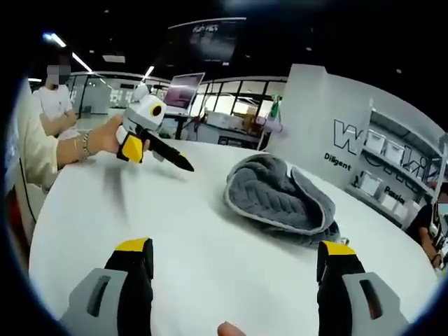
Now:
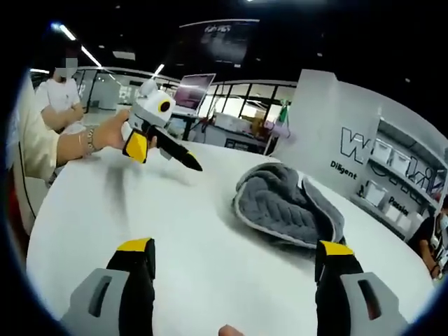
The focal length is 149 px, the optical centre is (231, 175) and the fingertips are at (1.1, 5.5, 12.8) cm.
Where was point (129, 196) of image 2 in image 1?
[127, 196]
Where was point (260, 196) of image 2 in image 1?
[250, 185]
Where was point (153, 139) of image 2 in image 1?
[146, 142]
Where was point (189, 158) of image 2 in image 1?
[181, 159]
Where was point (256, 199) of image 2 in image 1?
[246, 188]
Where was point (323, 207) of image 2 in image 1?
[312, 195]
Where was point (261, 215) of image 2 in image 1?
[251, 204]
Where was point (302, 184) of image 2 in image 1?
[291, 173]
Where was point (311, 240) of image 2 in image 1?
[301, 225]
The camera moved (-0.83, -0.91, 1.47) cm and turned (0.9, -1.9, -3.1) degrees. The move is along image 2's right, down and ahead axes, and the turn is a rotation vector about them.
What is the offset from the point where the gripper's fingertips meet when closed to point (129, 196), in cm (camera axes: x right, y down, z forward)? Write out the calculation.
Same point in image 1: (127, 196)
Lens distortion: too large to triangulate
Depth ≈ 19.3 cm
Right of the camera ≈ -16.3 cm
Down from the camera ≈ 3.3 cm
Offset = (right, down, depth) - fingertips = (-16.3, 3.3, 19.3) - (1.1, 5.5, 12.8) = (-17.4, -2.2, 6.5) cm
Would the fingertips close on that exact spot? no
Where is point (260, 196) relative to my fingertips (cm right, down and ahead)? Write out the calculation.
Same point in image 1: (250, 185)
Lens distortion: small
Without the rotation = (250, 185) rotated by (-0.9, 1.9, 3.1) degrees = (254, 189)
Shift in y = 189 - 196 = -7 px, too small to triangulate
Depth ≈ 23.9 cm
Right of the camera = (x - centre x) · depth / focal length = (260 - 231) · 23.9 / 149 = 4.7 cm
Down from the camera = (y - centre y) · depth / focal length = (196 - 175) · 23.9 / 149 = 3.4 cm
Offset = (right, down, depth) - fingertips = (4.7, 3.4, 23.9) - (1.1, 5.5, 12.8) = (3.6, -2.1, 11.1) cm
Would the fingertips close on that exact spot? no
